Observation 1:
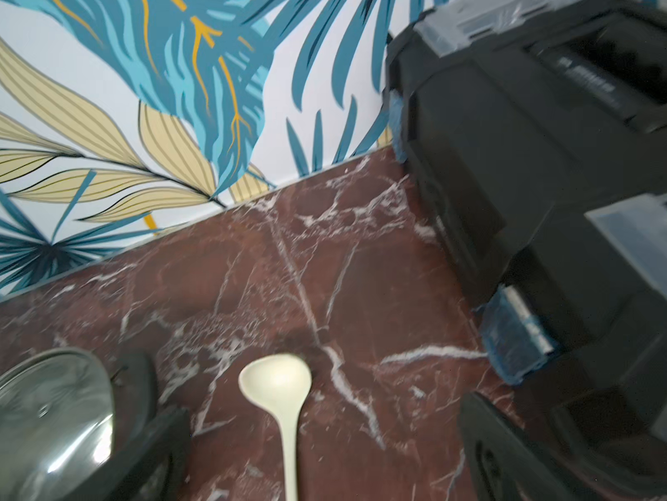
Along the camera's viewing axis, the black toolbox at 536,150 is 182 millimetres out.
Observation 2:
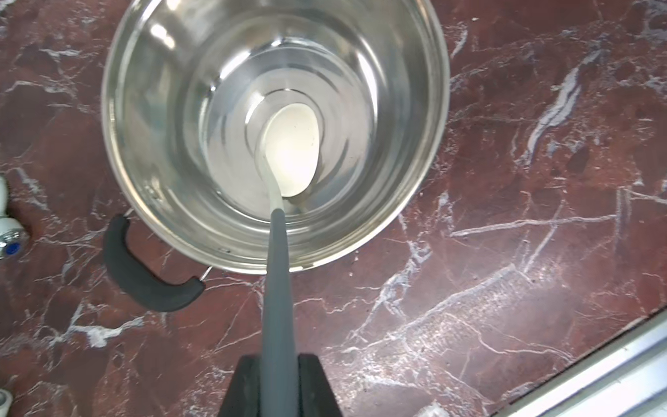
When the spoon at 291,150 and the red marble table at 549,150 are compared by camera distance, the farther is the red marble table.
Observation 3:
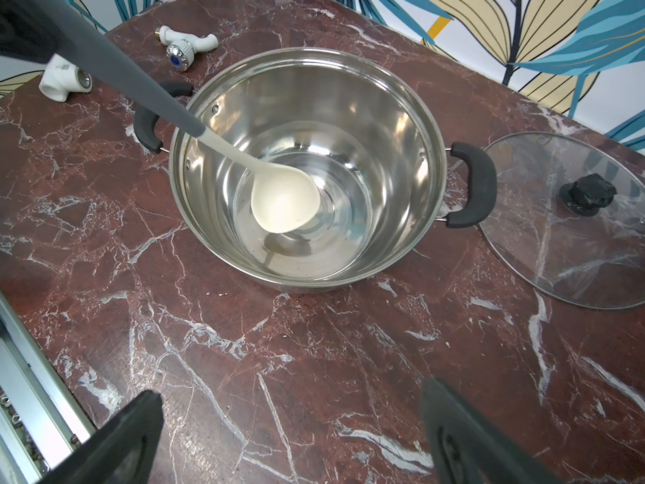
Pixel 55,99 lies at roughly 385 millimetres from the camera.
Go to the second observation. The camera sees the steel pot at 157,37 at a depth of 258 millimetres.
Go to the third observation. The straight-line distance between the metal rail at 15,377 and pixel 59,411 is 64 millimetres.
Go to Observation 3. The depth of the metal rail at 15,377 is 255 millimetres.
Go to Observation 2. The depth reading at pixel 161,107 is 278 millimetres.
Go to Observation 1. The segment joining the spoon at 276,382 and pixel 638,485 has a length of 267 millimetres.
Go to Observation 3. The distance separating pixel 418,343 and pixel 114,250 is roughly 383 millimetres.
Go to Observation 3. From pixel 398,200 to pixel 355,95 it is 128 millimetres.
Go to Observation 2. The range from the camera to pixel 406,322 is 348 millimetres.
